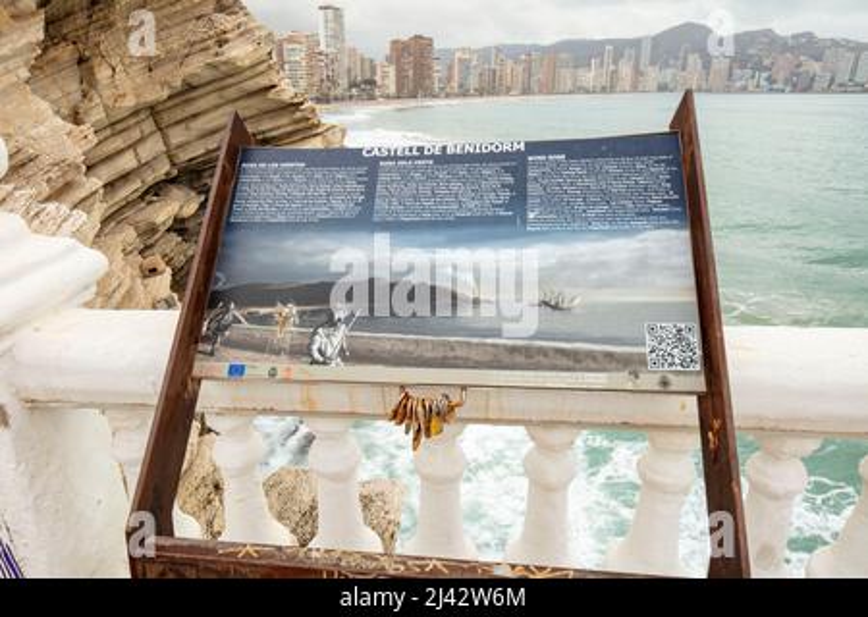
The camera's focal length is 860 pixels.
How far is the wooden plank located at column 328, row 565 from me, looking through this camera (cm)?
144.9 centimetres
